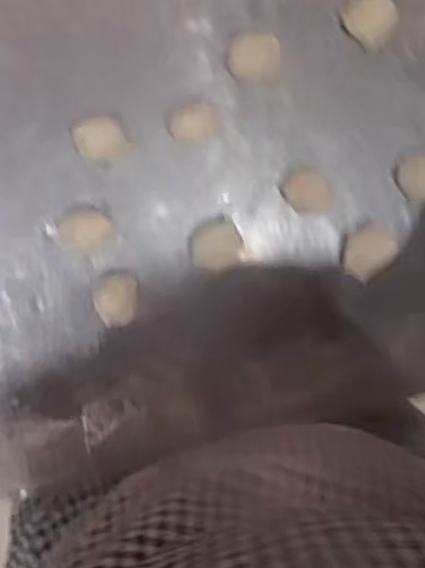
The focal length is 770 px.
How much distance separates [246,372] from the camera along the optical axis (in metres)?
0.540

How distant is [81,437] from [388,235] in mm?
256

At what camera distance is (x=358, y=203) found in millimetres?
543

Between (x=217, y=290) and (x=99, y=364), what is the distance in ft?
0.312

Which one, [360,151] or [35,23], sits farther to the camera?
[360,151]

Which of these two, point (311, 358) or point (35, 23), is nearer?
point (35, 23)

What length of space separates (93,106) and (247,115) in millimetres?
103

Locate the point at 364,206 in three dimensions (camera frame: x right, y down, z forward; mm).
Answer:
(106, -55, 544)

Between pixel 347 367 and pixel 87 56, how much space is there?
276mm

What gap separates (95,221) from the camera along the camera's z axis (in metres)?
0.499

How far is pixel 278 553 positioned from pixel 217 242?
25.9cm

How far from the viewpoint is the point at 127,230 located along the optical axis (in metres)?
0.518

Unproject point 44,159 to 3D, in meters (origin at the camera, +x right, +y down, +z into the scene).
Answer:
(-0.110, -0.082, 0.500)

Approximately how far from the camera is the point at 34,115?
0.495 metres

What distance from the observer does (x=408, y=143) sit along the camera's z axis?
0.541 metres

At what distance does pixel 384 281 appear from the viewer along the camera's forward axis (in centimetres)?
55.4

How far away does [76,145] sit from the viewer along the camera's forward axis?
19.44 inches

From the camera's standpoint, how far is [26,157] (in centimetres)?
49.7

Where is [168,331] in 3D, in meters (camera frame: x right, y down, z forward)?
(-0.030, 0.032, 0.532)

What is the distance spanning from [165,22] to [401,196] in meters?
0.202

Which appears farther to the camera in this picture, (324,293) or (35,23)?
(324,293)
